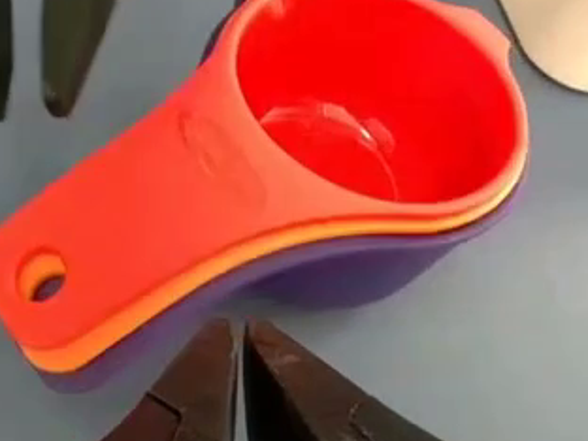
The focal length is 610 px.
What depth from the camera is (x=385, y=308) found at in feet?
0.640

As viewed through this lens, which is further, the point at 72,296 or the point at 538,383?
the point at 538,383

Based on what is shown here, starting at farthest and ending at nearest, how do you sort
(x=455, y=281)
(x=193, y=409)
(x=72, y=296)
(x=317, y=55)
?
(x=455, y=281), (x=317, y=55), (x=72, y=296), (x=193, y=409)

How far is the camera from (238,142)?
0.133m

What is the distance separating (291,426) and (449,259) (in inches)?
5.87

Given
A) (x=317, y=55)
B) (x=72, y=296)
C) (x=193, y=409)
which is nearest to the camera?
(x=193, y=409)

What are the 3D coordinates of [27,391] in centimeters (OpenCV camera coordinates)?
(-6.9, 4.4, 15.0)

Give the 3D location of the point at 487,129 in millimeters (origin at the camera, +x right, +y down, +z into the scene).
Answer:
(49, -23, 170)

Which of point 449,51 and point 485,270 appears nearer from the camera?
point 449,51

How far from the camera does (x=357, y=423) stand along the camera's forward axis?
0.227 feet

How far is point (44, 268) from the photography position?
0.392 ft

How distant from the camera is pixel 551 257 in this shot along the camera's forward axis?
0.742ft

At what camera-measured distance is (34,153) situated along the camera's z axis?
0.611 ft

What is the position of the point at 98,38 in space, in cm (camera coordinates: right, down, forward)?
(-4.1, -3.9, 12.7)

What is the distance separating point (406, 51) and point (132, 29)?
0.104 m

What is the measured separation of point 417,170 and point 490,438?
79 mm

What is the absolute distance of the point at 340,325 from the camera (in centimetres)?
18.7

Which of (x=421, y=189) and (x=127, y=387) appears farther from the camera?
(x=421, y=189)

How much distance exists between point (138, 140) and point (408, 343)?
106 millimetres

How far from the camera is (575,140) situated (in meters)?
0.262

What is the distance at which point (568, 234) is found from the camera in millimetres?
234
